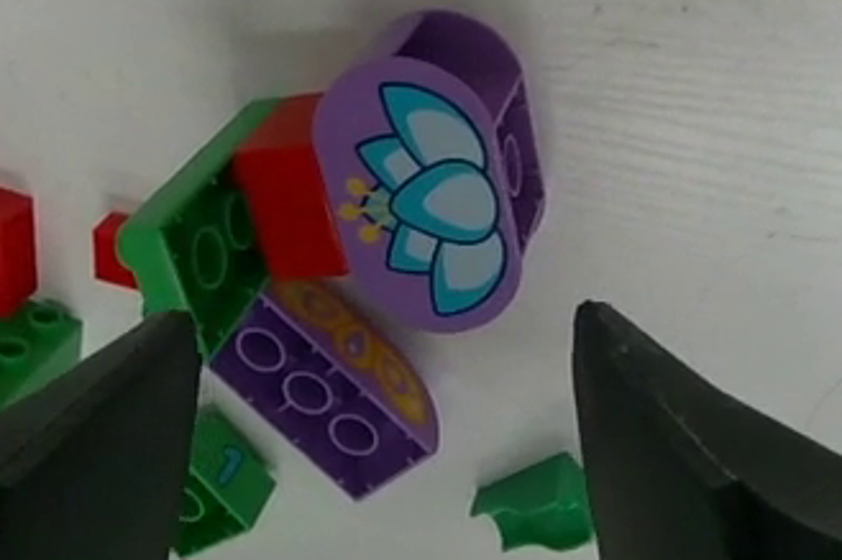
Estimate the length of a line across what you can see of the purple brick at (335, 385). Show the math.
Actual span: about 3.7 cm
Edge pixels: (287, 439), (380, 337)
Span in pixels = sqrt((380 - 287)^2 + (439 - 337)^2) = 138 px
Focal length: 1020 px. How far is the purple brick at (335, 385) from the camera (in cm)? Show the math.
Depth = focal length * actual span / span in pixels = 1020 * 3.7 / 138 = 27.3 cm
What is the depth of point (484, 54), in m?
0.21
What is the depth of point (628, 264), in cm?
23.7
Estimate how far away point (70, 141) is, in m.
0.26
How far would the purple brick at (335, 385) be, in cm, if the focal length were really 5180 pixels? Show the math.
Depth = focal length * actual span / span in pixels = 5180 * 3.7 / 138 = 138.9 cm
